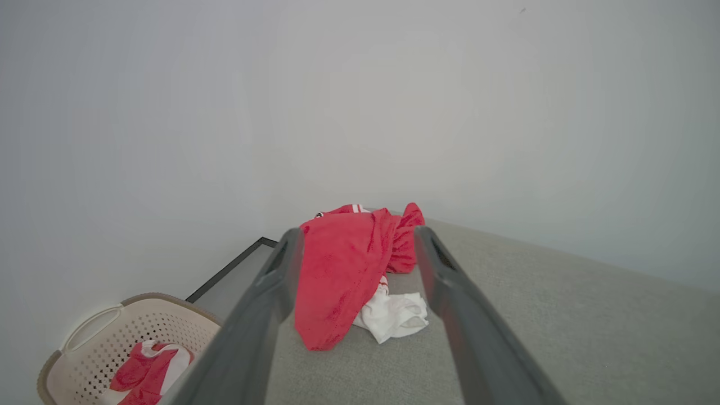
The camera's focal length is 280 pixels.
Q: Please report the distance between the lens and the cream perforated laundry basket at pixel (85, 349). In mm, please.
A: 475 millimetres.
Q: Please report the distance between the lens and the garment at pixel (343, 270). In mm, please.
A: 291 millimetres.
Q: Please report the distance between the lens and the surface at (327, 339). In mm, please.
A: 264 millimetres.
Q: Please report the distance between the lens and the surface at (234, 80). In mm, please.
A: 705 millimetres.
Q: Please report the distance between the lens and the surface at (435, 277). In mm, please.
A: 78 millimetres.
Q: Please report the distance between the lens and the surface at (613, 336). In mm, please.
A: 284 millimetres.
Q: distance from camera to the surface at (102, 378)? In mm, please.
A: It's about 502 millimetres away.
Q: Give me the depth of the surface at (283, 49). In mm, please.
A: It's about 624 millimetres away.
